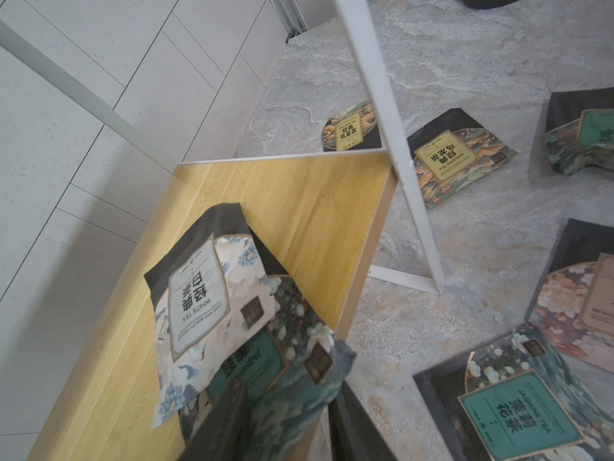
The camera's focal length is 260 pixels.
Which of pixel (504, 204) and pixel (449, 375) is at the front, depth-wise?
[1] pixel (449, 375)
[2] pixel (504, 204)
[1]

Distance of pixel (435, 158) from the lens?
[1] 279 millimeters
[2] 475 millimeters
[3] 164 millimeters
[1]

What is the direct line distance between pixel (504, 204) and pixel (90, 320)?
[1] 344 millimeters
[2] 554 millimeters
[2]

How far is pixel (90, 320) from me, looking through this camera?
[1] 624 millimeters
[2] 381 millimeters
[2]

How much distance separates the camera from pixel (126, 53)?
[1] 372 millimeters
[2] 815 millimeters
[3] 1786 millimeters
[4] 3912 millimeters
[1]

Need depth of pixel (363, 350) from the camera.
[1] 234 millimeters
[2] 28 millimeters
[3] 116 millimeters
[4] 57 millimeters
[1]

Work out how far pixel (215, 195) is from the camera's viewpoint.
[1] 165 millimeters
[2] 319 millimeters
[1]

